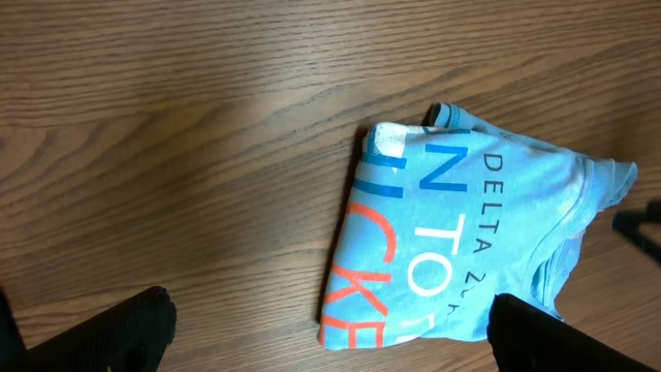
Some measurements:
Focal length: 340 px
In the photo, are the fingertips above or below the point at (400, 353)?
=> above
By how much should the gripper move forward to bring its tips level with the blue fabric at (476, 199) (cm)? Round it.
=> 14 cm
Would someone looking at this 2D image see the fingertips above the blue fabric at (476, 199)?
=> no
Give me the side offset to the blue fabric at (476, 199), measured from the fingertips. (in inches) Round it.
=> right by 4 in
